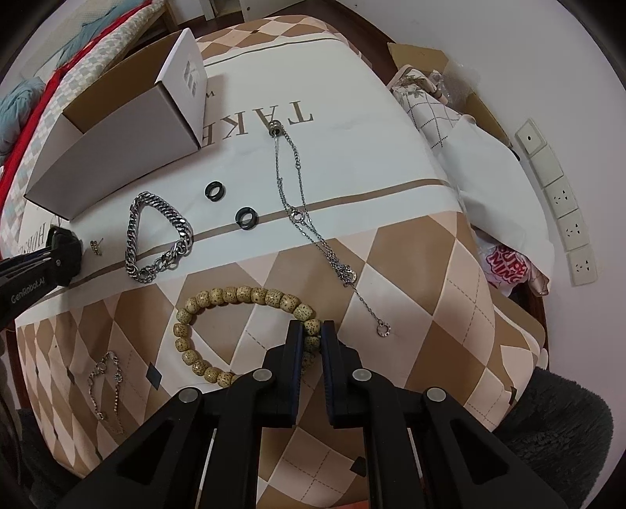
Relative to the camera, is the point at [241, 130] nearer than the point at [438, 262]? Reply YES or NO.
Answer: NO
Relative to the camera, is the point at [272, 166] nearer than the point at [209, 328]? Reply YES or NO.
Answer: NO
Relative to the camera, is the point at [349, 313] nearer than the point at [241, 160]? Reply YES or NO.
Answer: YES
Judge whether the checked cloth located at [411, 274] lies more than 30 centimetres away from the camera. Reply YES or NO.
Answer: NO
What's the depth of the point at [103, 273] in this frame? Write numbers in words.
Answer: fourteen centimetres
